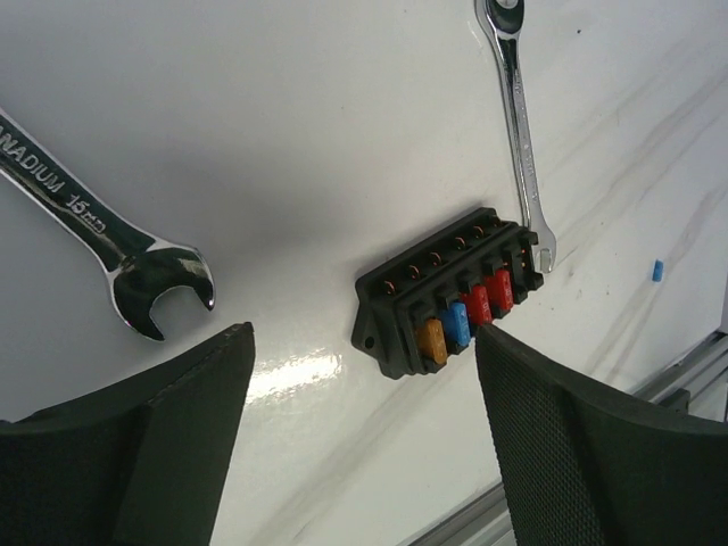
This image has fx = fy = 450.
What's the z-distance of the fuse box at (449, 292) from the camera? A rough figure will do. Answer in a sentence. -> The distance between the lens and the fuse box at (449, 292) is 8 inches.
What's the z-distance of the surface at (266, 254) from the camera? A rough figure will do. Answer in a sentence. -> The distance between the lens and the surface at (266, 254) is 7 inches.
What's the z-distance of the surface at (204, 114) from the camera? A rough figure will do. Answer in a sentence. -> The distance between the lens and the surface at (204, 114) is 6 inches.
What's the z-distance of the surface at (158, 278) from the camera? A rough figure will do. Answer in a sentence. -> The distance between the lens and the surface at (158, 278) is 6 inches.
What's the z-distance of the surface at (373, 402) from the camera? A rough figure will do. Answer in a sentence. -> The distance between the lens and the surface at (373, 402) is 8 inches.
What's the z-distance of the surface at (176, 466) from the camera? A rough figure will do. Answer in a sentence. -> The distance between the lens and the surface at (176, 466) is 4 inches.
